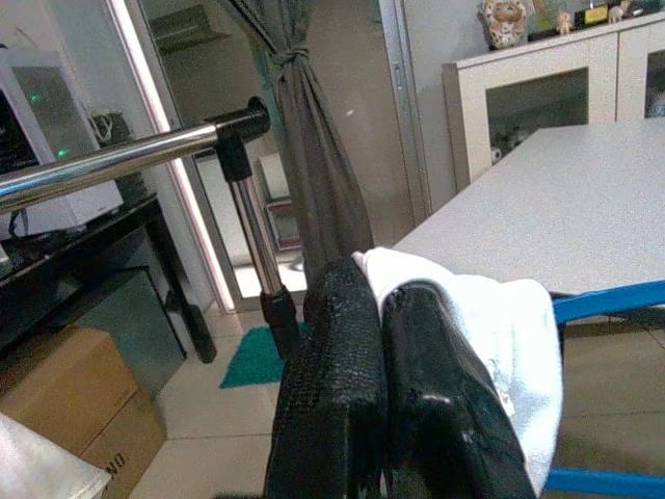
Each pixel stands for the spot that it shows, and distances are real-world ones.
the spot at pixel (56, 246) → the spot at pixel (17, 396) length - 35 centimetres
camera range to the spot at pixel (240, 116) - 38 centimetres
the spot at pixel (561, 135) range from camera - 85 centimetres
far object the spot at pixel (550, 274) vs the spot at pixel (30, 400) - The spot at pixel (30, 400)
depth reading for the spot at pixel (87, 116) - 117 centimetres
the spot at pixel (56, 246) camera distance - 102 centimetres
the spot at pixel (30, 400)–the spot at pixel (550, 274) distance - 102 centimetres
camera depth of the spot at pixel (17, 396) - 89 centimetres
